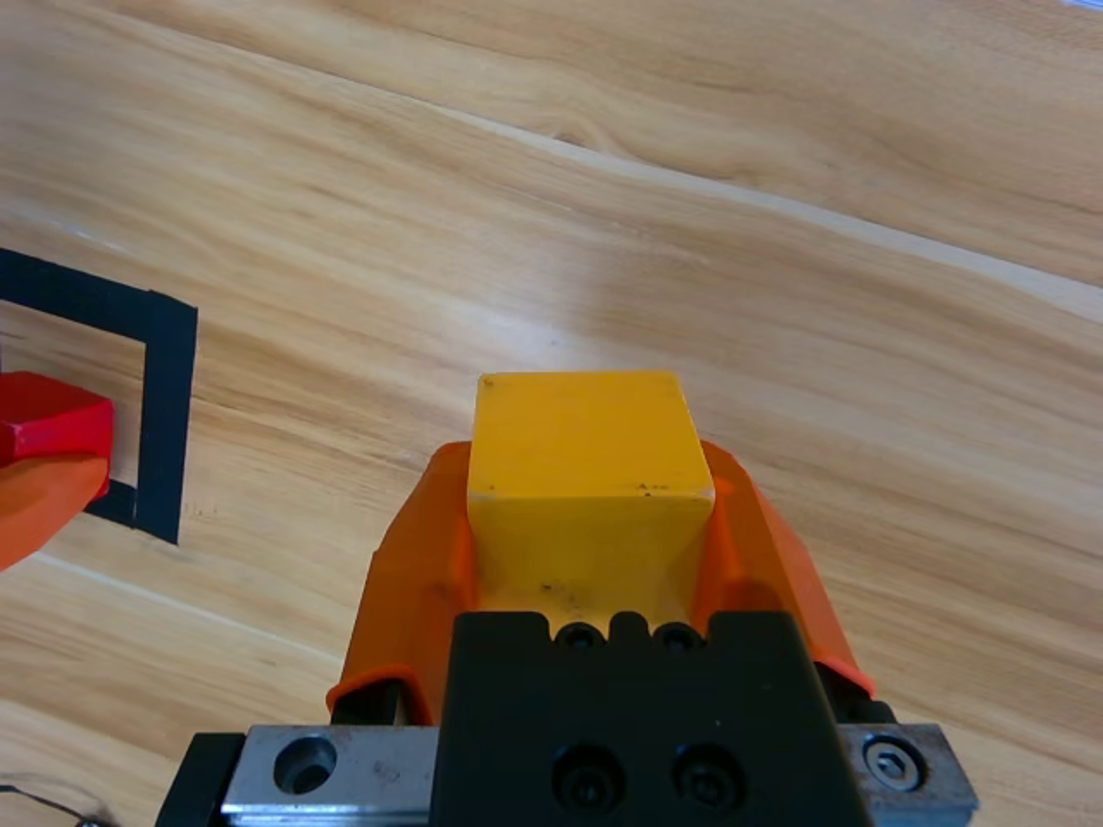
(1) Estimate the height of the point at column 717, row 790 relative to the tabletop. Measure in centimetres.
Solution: The point at column 717, row 790 is 16.5 cm above the tabletop.
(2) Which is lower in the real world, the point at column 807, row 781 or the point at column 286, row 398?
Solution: The one that's lower is the point at column 286, row 398.
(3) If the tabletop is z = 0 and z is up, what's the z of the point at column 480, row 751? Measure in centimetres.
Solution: The point at column 480, row 751 is 16.8 cm above the tabletop.
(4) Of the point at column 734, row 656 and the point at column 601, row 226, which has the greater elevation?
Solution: Of the point at column 734, row 656 and the point at column 601, row 226, the point at column 734, row 656 is higher.
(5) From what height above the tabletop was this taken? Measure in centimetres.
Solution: The camera is 22.0 cm above the tabletop.
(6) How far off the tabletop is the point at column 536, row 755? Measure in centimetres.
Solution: Measured up from the tabletop, the point at column 536, row 755 is at 16.8 cm.
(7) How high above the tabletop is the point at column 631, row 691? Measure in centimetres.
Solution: Measured up from the tabletop, the point at column 631, row 691 is at 15.8 cm.
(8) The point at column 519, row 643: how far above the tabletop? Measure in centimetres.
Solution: The point at column 519, row 643 is 15.3 cm above the tabletop.
